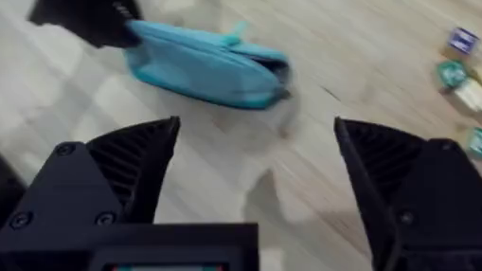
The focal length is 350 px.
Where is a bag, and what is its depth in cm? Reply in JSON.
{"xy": [217, 68], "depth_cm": 42.5}
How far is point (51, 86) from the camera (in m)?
0.539
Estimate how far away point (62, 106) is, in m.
0.526
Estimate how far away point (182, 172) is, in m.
0.472
